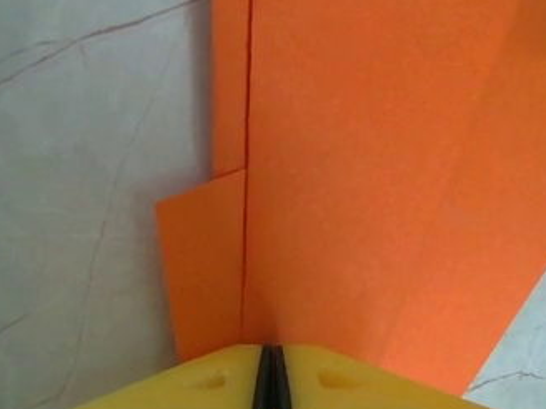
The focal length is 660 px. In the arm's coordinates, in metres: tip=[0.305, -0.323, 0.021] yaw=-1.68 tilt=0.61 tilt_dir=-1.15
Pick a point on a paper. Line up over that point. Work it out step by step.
Paper: pixel (451, 7)
Spot straight below the gripper: (263, 369)
Gap right in the image ≈ 0.031 m
Gap up in the image ≈ 0.053 m
Image right, in the arm's axes = (cos(yaw), sin(yaw)) = (cos(-1.68), sin(-1.68)) = (-0.109, -0.994)
Image up, in the arm's axes = (-sin(yaw), cos(yaw)) = (0.994, -0.109)
Move = gap right · image right + gap up · image up = 0.031 · (-0.109, -0.994) + 0.053 · (0.994, -0.109) = (0.049, -0.037) m
Target = tip + move = (0.305, -0.323) + (0.049, -0.037) = (0.354, -0.360) m
Length of the move = √(0.049² + (-0.037)²) = 0.061 m
Already lined up (within 0.02 m)? 0.061 ≥ 0.02, so no
